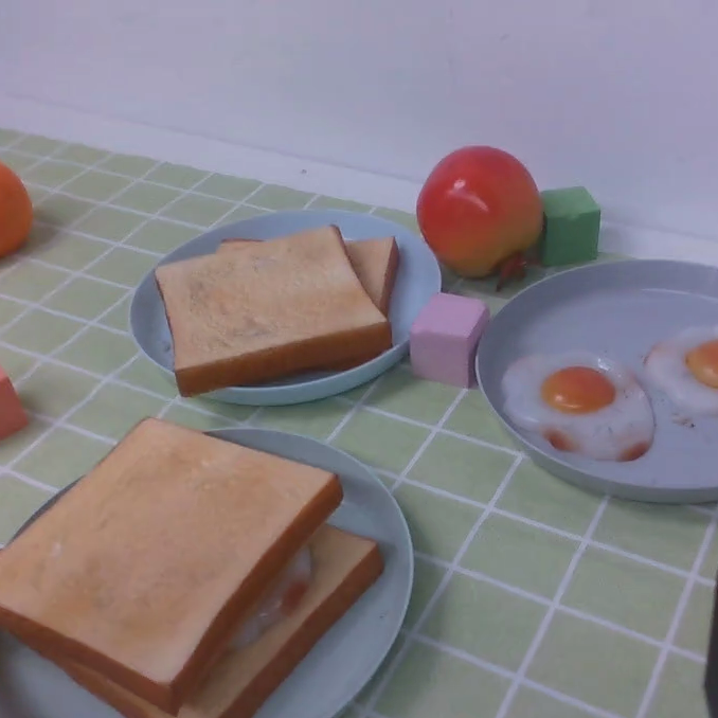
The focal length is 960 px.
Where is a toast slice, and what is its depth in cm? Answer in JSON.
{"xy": [126, 584], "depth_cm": 38.2}
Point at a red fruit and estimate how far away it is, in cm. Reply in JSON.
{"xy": [479, 202], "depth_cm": 54.9}
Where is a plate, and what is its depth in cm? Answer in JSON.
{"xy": [611, 305], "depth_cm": 56.3}
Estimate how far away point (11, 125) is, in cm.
83.7
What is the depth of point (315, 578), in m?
0.41
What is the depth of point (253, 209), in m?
0.69
